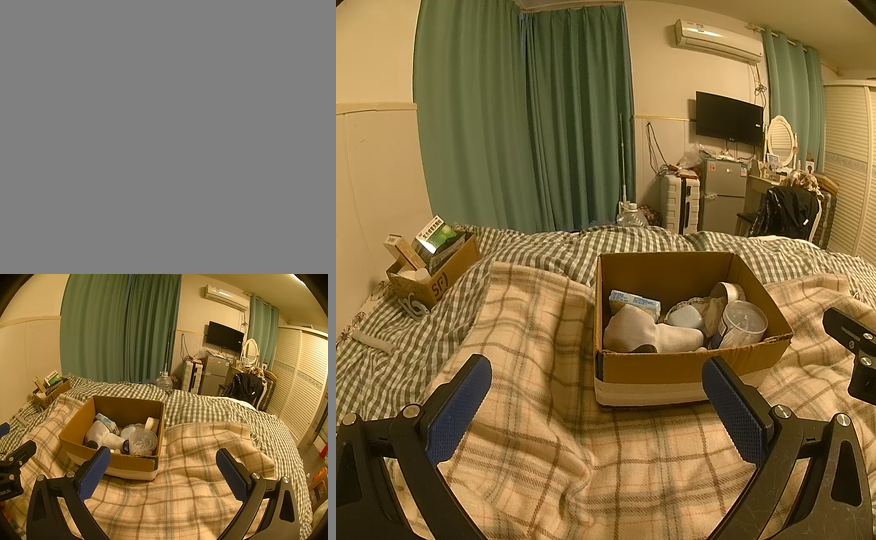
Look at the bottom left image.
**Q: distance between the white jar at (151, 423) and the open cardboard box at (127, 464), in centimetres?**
13 centimetres

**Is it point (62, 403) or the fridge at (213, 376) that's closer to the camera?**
point (62, 403)

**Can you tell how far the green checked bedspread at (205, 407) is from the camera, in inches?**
18 inches

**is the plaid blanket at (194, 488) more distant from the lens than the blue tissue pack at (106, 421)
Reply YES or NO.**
NO

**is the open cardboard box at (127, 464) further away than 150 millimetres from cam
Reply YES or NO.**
YES

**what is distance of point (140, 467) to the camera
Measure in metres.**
0.21 metres

